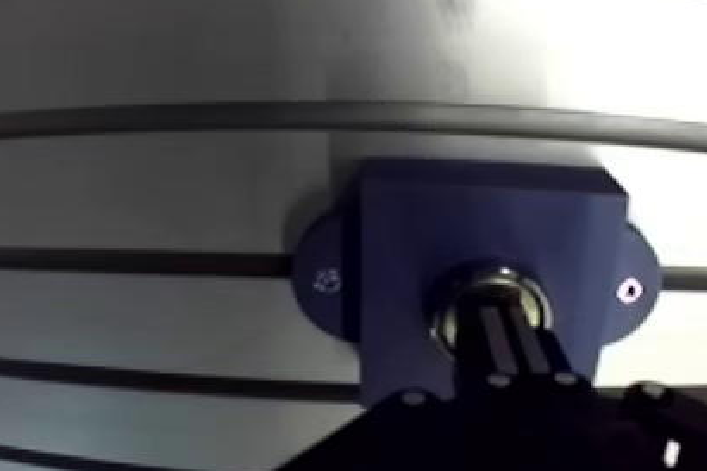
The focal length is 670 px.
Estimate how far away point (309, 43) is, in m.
0.18
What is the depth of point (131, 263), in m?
0.22
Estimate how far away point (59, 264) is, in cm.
22.1
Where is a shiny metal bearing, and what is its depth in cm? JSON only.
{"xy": [528, 297], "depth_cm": 18.0}
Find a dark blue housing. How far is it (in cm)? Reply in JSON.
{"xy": [399, 242], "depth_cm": 18.3}
